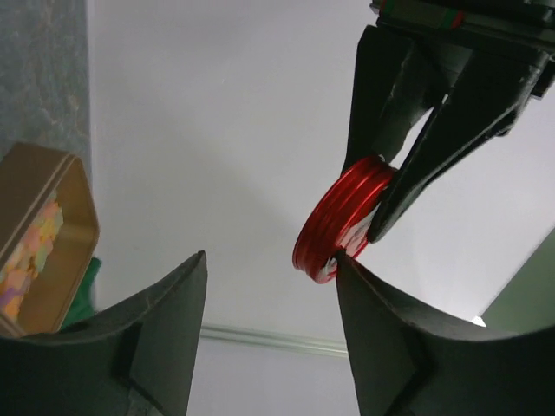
<question>Distance of the surface at x=206, y=48 from the lens? Measure in millimetres. Roughly is fine.</question>
<answer>509 millimetres</answer>
<question>The surface at x=481, y=250 and the surface at x=115, y=185: which of them is farther from the lens?</question>
<answer>the surface at x=481, y=250</answer>
<question>What is the depth value of the surface at x=239, y=263? Measure in millimetres. Roughly is fine.</question>
<answer>749 millimetres</answer>
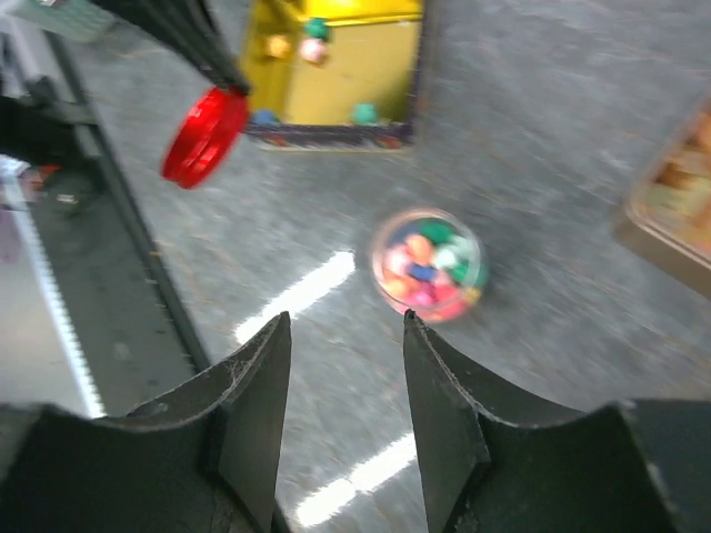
<question>Distance of the surface at x=596, y=368 from the lens? Measure in millimetres. Roughly is fine.</question>
<answer>333 millimetres</answer>
<question>The surface at x=468, y=41 and the surface at x=90, y=458: which of them is farther from the lens?</question>
<answer>the surface at x=468, y=41</answer>
<question>What is the depth value of the surface at x=238, y=264? Measure in millimetres. Roughly is fine.</question>
<answer>436 millimetres</answer>
